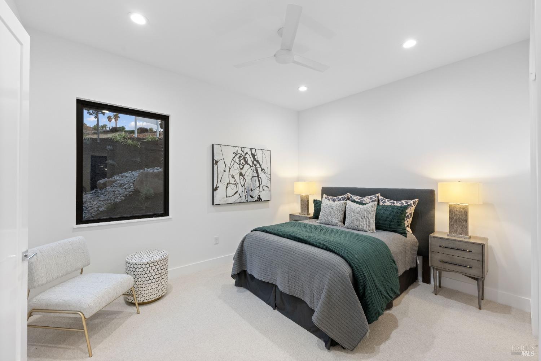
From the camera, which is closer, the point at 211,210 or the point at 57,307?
the point at 57,307

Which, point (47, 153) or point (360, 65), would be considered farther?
point (360, 65)

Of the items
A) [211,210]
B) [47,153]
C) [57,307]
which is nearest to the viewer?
[57,307]

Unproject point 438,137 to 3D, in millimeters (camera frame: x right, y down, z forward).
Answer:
(2169, -552, 3123)

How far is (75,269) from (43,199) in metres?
0.80

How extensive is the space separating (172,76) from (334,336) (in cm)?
348

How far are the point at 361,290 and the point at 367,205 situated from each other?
1.40 m

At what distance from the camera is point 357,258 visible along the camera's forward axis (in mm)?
2119

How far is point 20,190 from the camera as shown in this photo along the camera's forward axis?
1.29 metres

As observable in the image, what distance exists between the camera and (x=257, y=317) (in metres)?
2.36

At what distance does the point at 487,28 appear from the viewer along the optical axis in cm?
231

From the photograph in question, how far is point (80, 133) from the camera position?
2.65 metres

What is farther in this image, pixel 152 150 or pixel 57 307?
pixel 152 150

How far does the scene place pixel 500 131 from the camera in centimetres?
266

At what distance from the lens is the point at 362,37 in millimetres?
2459

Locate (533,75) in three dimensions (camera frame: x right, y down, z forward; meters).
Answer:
(1.77, -0.71, 1.63)

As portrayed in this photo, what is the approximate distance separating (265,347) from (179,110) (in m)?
2.96

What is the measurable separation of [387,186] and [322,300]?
236 cm

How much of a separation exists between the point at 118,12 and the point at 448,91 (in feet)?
12.1

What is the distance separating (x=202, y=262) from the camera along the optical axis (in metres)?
3.55

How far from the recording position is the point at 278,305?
2.47m

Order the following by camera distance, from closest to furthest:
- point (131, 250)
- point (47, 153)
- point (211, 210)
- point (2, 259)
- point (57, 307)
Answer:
point (2, 259), point (57, 307), point (47, 153), point (131, 250), point (211, 210)

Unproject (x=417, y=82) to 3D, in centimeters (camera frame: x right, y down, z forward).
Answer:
(200, -134, 330)
